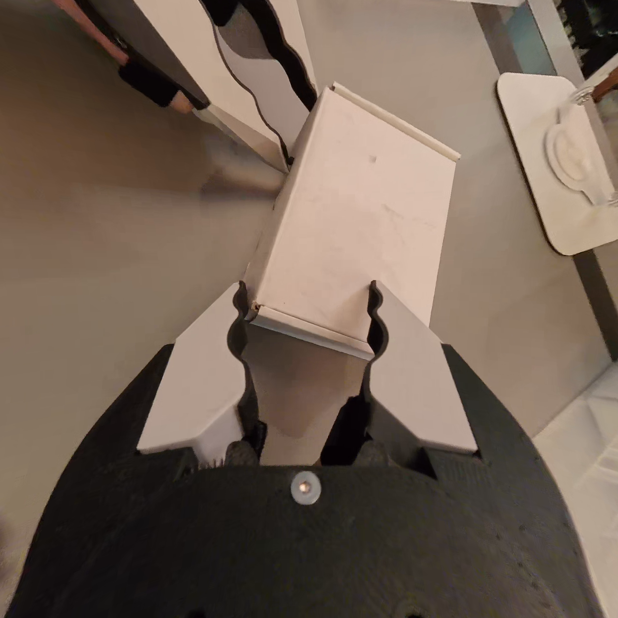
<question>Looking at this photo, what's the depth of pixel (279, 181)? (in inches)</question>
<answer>It's 8 in away.</answer>
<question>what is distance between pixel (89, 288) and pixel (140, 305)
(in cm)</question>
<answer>Estimated: 3 cm.</answer>
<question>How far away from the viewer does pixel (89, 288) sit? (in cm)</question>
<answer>Its depth is about 15 cm.</answer>
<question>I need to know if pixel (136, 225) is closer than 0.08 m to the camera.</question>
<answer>no</answer>
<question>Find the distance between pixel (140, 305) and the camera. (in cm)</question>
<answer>Depth: 16 cm.</answer>
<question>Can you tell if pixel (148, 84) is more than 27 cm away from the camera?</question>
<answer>no</answer>
